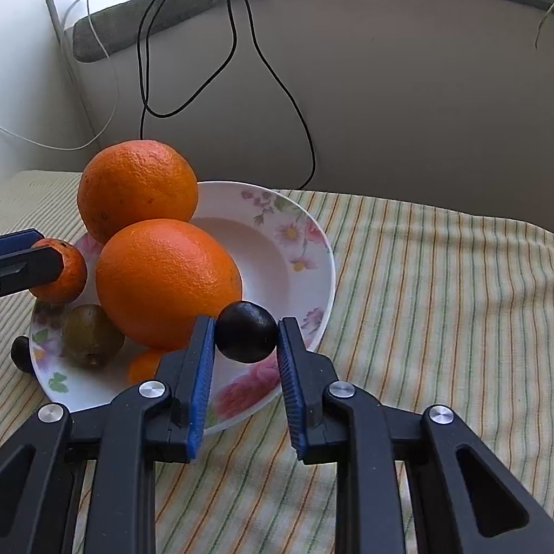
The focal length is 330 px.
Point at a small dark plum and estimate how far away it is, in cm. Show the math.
Location: (247, 331)
Edge pixels: (236, 361), (255, 304)
Apparent span = sqrt((255 - 236)**2 + (361 - 304)**2) = 60 px
Real span ~ 2.2 cm
Distance from the camera = focal length * real span / apparent span = 330 * 2.2 / 60 = 12.1 cm
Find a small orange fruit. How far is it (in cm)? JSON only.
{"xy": [136, 180], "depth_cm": 16.6}
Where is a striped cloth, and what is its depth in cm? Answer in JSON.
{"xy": [448, 284], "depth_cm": 17.1}
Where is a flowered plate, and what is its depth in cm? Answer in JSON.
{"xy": [280, 248], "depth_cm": 19.3}
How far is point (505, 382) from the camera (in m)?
0.119
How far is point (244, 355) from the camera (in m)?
0.114
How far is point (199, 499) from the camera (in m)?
0.114
